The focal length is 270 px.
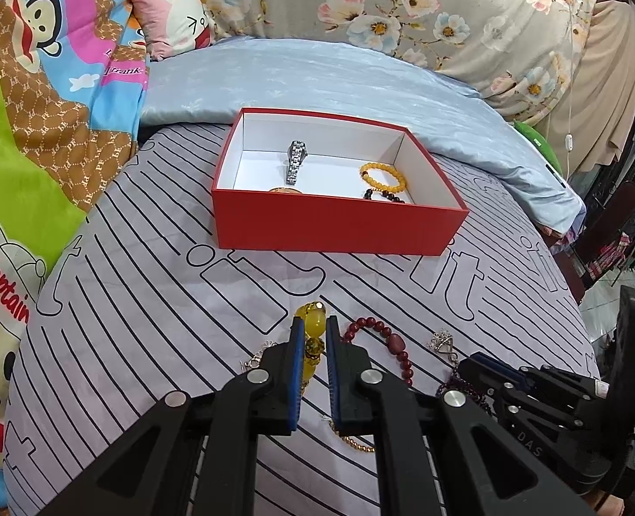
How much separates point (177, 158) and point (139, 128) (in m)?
0.14

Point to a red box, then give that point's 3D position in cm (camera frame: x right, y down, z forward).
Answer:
[341, 223], at (2.0, -2.8, 22.0)

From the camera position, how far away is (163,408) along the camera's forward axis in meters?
0.06

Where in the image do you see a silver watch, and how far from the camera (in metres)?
(295,162), 0.308 metres

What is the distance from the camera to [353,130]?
33.5cm

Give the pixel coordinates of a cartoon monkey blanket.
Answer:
[29, 122]

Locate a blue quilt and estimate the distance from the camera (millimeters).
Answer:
(336, 78), 557 millimeters

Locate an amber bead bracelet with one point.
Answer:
[382, 177]

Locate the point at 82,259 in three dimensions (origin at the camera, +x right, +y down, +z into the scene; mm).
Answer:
(-220, 2, 183)

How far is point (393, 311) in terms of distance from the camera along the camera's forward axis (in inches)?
8.77

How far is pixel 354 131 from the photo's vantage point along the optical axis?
33.7cm

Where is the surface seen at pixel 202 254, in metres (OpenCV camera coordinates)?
(-0.101, -0.003, 0.223)

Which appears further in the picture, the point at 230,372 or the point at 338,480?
the point at 230,372

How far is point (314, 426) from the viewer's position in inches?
6.14

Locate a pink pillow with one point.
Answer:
[169,17]

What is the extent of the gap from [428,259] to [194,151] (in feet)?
1.06

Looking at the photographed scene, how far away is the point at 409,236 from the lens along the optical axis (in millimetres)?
242

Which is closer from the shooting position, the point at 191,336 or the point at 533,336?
the point at 191,336

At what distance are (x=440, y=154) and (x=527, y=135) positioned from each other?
2.705 ft

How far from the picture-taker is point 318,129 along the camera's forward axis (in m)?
0.33

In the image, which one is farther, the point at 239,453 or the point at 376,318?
the point at 376,318

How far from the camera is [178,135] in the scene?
34.5 cm

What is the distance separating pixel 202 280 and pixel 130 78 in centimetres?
46.8
